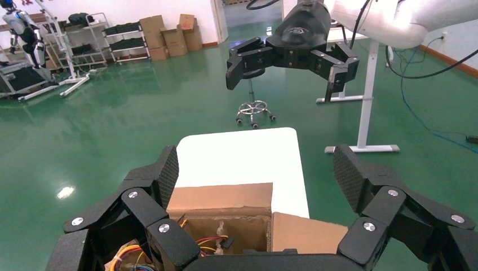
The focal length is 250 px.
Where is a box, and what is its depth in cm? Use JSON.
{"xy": [160, 53], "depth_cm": 506.6}
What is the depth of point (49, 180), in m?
2.24
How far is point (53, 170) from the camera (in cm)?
237.0
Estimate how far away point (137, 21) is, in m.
4.89
